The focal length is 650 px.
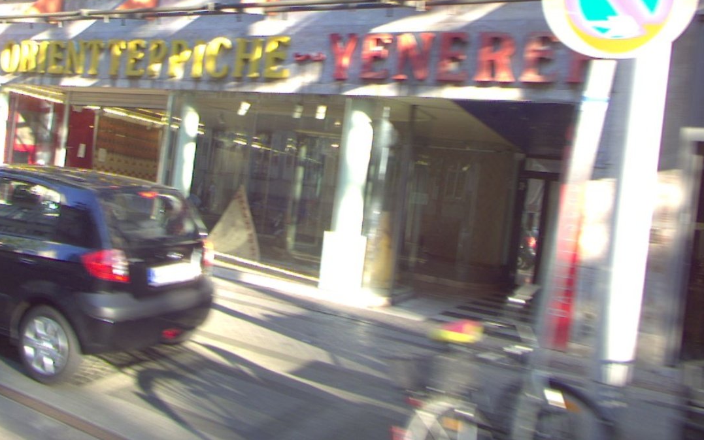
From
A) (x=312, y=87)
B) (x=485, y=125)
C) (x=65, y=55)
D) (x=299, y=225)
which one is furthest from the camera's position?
(x=299, y=225)

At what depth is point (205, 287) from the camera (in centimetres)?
525

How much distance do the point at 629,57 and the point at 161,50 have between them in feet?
27.2

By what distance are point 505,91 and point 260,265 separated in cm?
482

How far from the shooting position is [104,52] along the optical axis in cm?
1063

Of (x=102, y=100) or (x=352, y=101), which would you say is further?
(x=102, y=100)

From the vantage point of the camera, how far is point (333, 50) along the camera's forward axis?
8.92 metres

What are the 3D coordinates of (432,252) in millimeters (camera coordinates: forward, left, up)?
(14324, -1671, -662)

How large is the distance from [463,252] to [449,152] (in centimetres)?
205

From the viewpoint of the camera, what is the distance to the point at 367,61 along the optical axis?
8.65 meters

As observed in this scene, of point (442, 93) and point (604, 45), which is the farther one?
point (442, 93)

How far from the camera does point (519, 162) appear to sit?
540 inches

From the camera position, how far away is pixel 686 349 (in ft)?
29.7

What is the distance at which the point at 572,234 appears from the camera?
775cm

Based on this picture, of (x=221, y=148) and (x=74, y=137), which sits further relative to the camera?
(x=221, y=148)

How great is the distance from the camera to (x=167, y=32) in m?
10.1

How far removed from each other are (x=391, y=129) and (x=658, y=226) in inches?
217

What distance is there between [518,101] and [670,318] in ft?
9.07

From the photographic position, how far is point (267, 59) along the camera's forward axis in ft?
30.3

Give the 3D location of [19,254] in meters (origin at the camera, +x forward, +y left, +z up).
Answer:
(4.41, 2.41, -0.25)

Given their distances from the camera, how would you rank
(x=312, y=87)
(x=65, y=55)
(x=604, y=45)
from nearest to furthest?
(x=604, y=45) < (x=312, y=87) < (x=65, y=55)

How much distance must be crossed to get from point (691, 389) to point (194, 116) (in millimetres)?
7436

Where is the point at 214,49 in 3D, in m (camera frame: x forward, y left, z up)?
(9.66, 2.12, 2.53)
